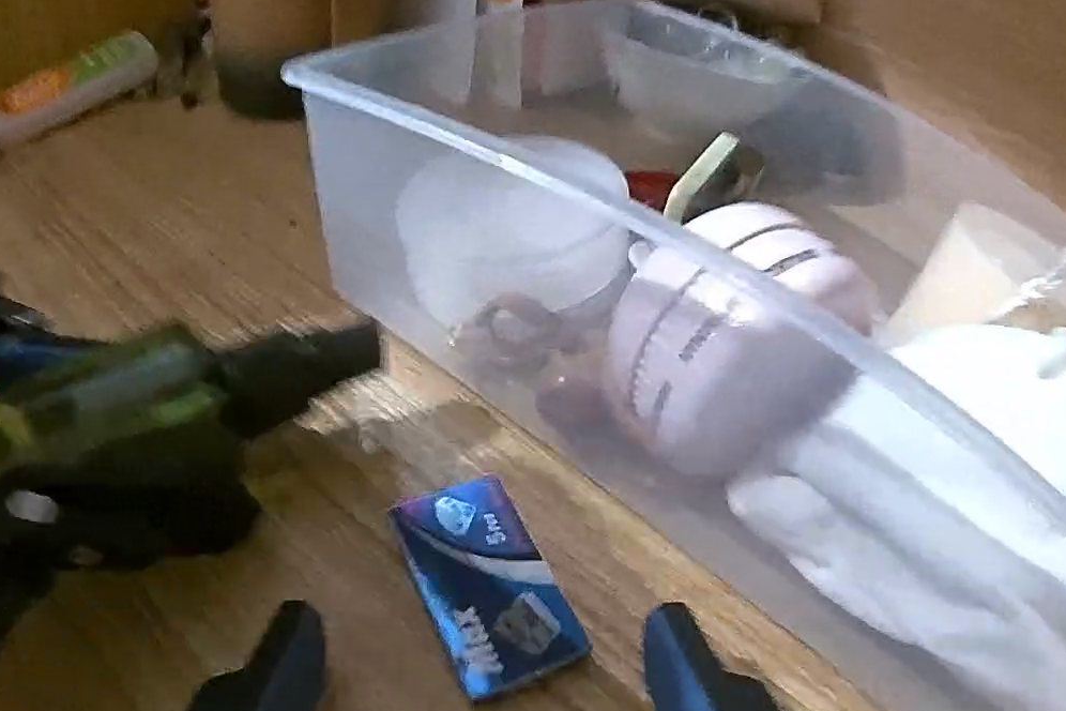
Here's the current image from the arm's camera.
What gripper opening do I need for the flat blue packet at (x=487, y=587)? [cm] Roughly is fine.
roughly 3 cm
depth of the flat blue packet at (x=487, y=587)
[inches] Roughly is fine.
roughly 5 in
